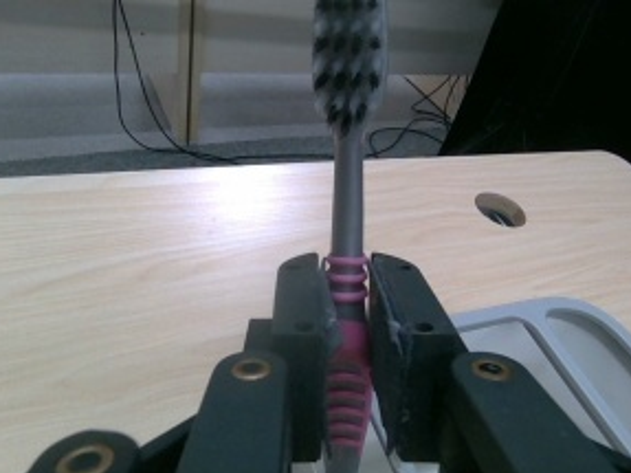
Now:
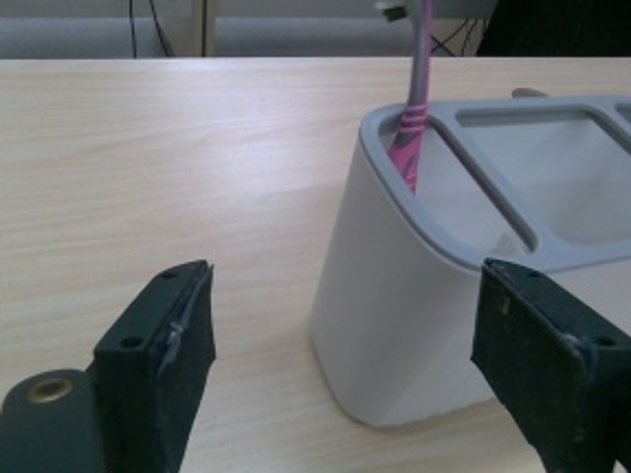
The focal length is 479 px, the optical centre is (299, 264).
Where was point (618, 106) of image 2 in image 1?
[551, 313]
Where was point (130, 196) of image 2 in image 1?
[57, 350]
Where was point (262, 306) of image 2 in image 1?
out of view
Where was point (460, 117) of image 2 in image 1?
hidden
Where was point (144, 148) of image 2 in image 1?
[79, 287]
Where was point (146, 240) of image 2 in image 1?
[66, 408]
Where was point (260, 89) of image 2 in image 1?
[213, 206]
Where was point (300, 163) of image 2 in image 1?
[245, 299]
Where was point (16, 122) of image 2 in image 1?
out of view
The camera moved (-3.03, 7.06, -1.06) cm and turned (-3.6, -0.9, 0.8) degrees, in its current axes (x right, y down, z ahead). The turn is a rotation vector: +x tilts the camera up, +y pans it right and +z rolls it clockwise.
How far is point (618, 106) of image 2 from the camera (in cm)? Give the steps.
Match in image 1: (551, 313)
Lens distortion: small
Corrected for the turn = (551, 313) rotated by (3.6, 0.9, -0.8) degrees = (560, 279)
Parallax in y = 279 − 106 = 173 px
Pixels from centre = 279 − 264 = 15 px
Depth = (focal length × move down − pixels from centre × move ahead) ÷ parallax = (479 × 7.06 − 15 × (-1.06)) ÷ 173 = (3381.74 − (-15.9)) ÷ 173 = 3397.64 ÷ 173 = 19.6 cm
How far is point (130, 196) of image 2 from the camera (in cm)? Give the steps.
Match in image 1: (57, 350)
Lens distortion: small
Corrected for the turn = (57, 350) rotated by (3.6, 0.9, -0.8) degrees = (70, 322)
Parallax in y = 322 − 196 = 126 px
Pixels from centre = 322 − 264 = 58 px
Depth = (focal length × move down − pixels from centre × move ahead) ÷ parallax = (479 × 7.06 − 58 × (-1.06)) ÷ 126 = (3381.74 − (-61.48)) ÷ 126 = 3443.22 ÷ 126 = 27.3 cm
